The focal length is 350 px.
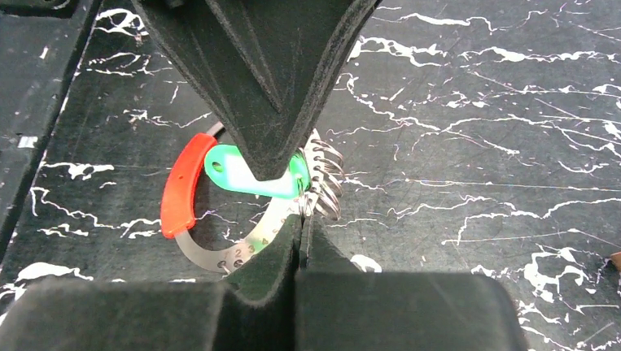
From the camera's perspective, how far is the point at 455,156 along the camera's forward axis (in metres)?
0.249

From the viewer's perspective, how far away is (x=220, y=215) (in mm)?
219

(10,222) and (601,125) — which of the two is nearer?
(10,222)

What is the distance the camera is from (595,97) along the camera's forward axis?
0.934ft

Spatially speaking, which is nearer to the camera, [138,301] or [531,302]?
[138,301]

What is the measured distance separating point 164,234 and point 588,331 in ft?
0.833

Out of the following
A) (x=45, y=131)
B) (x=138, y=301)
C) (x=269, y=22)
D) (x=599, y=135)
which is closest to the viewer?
(x=138, y=301)

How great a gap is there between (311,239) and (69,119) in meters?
0.218

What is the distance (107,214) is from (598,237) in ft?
1.041

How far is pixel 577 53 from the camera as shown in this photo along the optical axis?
30.6cm

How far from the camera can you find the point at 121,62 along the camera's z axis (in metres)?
0.266

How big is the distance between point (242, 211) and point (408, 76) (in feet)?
0.550

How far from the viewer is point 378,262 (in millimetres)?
212

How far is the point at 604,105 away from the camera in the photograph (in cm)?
28.1

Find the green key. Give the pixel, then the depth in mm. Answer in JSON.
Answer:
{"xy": [230, 167], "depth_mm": 154}

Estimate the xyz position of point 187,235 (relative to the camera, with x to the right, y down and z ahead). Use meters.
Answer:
(-0.069, 0.034, 0.201)

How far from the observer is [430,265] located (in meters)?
0.213

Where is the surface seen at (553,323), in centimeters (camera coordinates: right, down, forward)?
(14.5, 8.8, 20.2)
